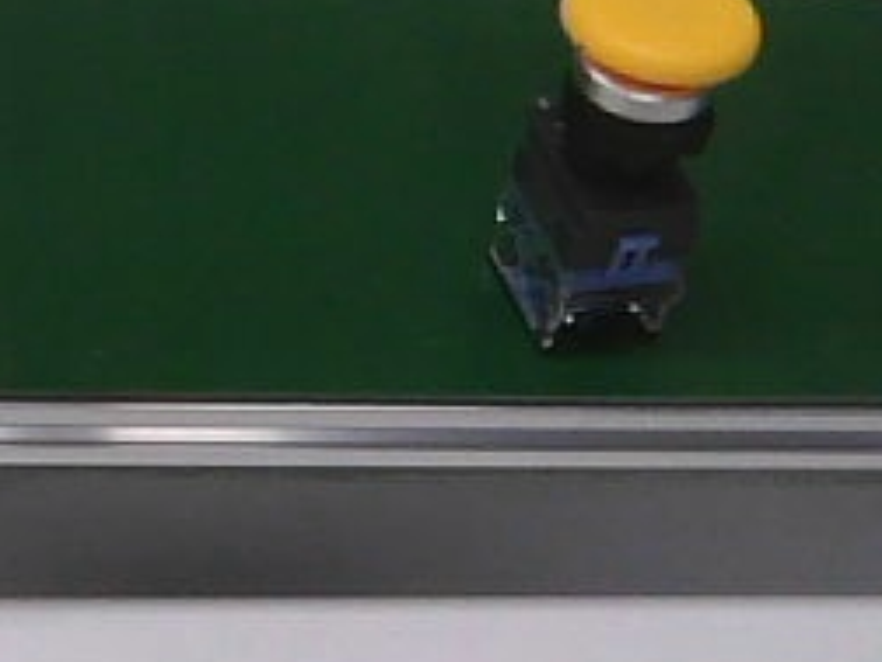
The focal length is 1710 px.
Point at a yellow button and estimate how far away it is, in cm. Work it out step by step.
Location: (663, 22)
Edge pixels: (565, 22), (757, 22)
Apparent size = 757 - 565 = 192 px
Actual size ≈ 3.7 cm
Depth = focal length * actual size / apparent size = 1710 * 3.7 / 192 = 33.0 cm
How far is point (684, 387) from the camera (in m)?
0.37
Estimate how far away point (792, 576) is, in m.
0.43
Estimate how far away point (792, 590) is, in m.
0.43
